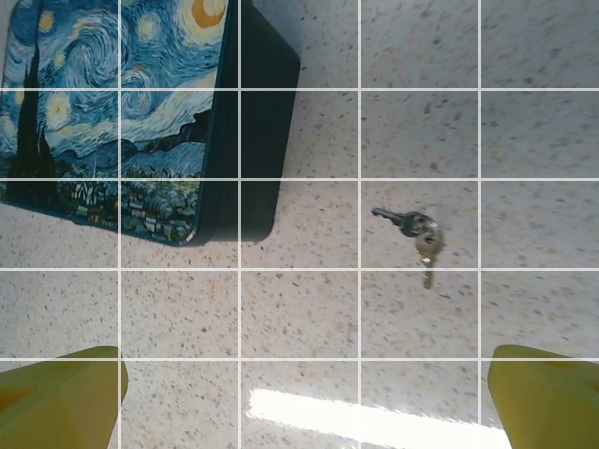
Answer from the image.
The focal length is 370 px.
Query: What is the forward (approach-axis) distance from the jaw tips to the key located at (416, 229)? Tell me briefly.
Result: Roughly 10.8 centimetres ahead of the tips.
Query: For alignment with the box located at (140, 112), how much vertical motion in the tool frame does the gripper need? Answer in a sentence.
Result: It's 4.4 centimetres up.
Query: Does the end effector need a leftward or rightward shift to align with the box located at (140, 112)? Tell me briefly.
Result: Left, as far as I can tell.
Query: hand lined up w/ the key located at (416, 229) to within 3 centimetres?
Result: No
